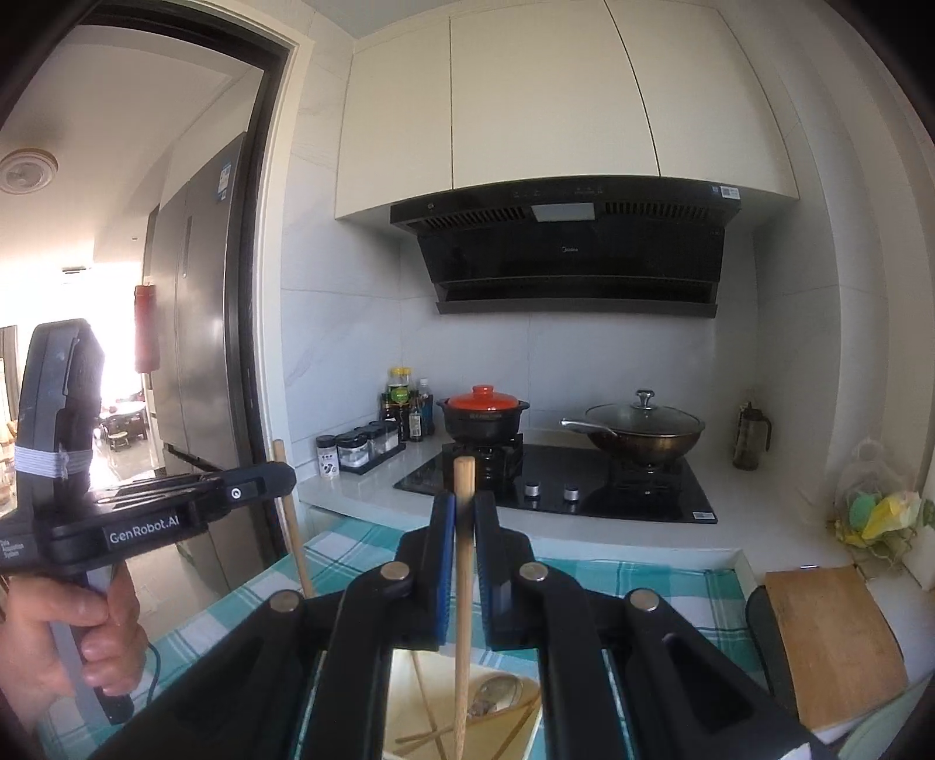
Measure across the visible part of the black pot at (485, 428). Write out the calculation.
True size ≈ 19.9 cm
Edge pixels: (444, 421), (519, 423)
Size in the image = √((519 - 444)² + (423 - 421)²) = 75 px
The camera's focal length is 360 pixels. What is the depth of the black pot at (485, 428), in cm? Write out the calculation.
Depth = focal length · true size / size in the image = 360 · 19.9 / 75 = 95.5 cm
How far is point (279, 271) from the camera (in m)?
0.758
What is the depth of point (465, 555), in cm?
11.6
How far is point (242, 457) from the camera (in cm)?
86.9
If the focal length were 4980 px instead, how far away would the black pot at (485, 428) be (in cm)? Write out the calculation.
Depth = focal length · true size / size in the image = 4980 · 19.9 / 75 = 1321.4 cm
